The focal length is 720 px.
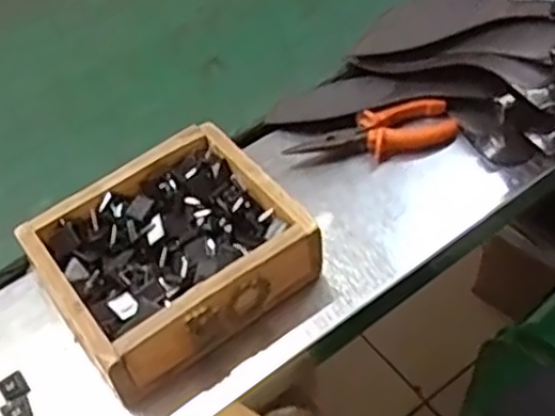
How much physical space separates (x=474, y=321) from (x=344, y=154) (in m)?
0.986

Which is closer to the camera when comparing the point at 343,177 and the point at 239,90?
the point at 343,177

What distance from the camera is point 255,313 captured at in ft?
1.789

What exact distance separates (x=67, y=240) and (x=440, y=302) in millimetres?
1122

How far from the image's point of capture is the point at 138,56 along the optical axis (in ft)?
2.636

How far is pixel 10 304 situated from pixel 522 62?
0.469 m

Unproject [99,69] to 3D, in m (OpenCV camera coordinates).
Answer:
(-0.200, -0.155, 0.795)

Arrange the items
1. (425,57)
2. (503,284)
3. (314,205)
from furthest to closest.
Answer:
(503,284)
(425,57)
(314,205)

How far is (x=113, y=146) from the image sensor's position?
28.56 inches

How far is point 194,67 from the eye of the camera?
781 millimetres

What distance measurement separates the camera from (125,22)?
0.842 m

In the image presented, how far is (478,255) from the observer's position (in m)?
1.458

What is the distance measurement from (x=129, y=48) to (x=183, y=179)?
0.300 metres

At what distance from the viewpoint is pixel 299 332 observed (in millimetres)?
568

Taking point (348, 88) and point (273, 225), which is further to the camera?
point (348, 88)

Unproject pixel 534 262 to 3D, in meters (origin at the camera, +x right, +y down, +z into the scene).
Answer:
(0.483, 0.103, 1.370)

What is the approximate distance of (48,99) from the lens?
76.6 centimetres

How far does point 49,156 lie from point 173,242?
0.752 feet

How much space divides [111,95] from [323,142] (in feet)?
0.851

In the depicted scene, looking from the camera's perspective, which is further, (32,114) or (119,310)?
(32,114)

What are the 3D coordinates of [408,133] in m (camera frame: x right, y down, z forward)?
(0.116, -0.066, 0.636)

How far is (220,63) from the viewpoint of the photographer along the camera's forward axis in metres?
0.782

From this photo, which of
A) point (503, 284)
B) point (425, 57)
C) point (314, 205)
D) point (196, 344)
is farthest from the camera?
point (503, 284)
